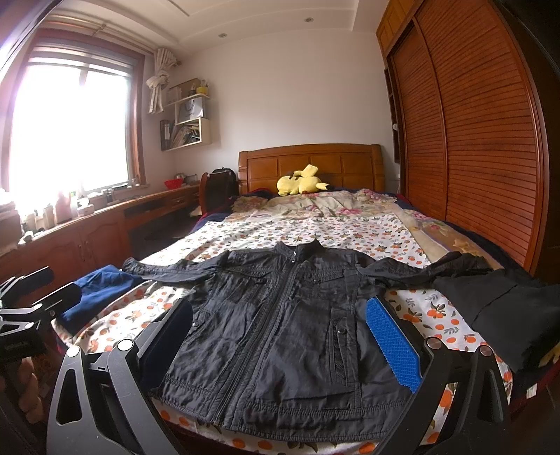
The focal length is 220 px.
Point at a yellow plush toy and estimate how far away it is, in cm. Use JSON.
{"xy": [304, 182], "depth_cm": 190.6}
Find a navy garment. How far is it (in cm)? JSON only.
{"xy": [102, 286], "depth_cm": 53.2}
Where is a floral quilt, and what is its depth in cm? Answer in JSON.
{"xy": [366, 222], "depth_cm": 113.7}
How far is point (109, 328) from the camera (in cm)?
38.2
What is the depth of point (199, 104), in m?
1.905
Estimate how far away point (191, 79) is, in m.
1.890
